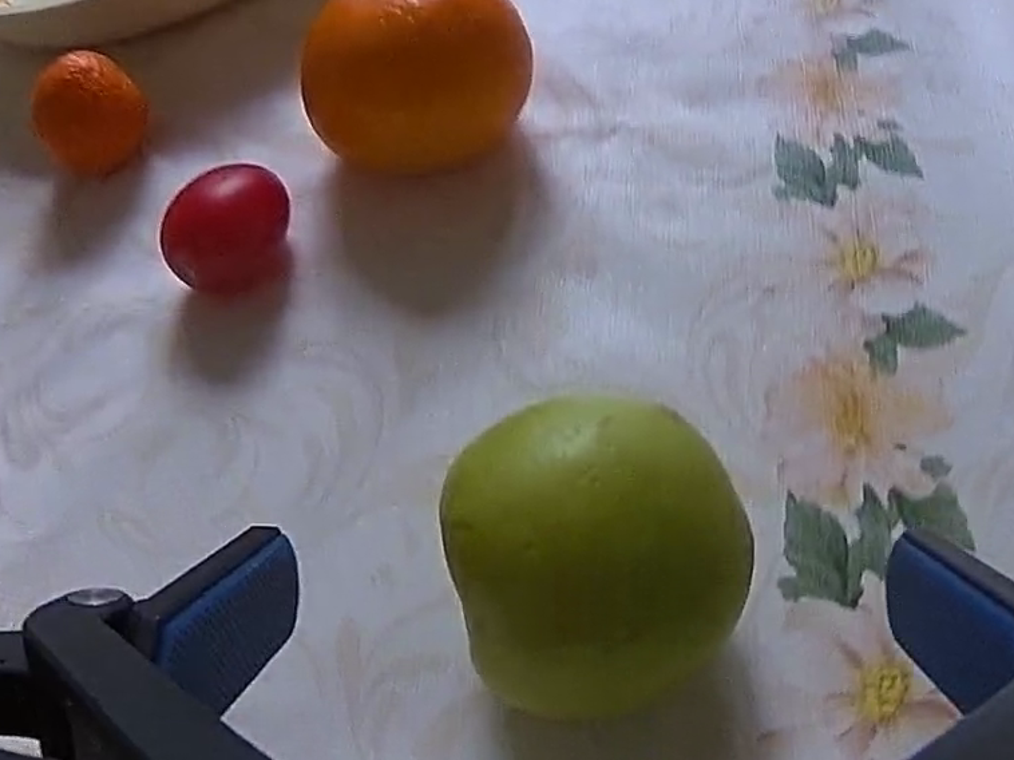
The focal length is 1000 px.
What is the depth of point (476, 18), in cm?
22.5
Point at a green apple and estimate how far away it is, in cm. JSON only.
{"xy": [595, 553], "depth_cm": 13.5}
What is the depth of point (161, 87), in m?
0.28
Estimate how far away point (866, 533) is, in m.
0.18
